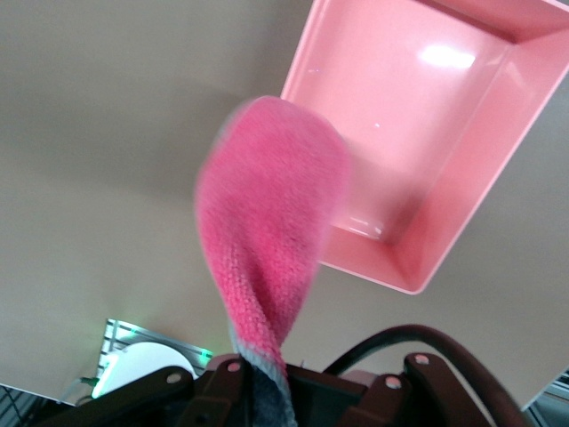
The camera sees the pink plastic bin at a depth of 0.426 m.
